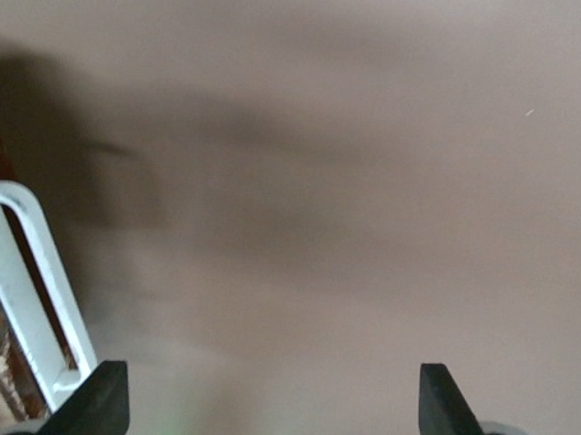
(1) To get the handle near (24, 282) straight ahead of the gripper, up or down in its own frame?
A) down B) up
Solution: A)
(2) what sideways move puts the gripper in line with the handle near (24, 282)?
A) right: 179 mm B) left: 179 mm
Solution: B)
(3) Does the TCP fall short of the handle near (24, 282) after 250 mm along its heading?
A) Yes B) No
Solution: B)
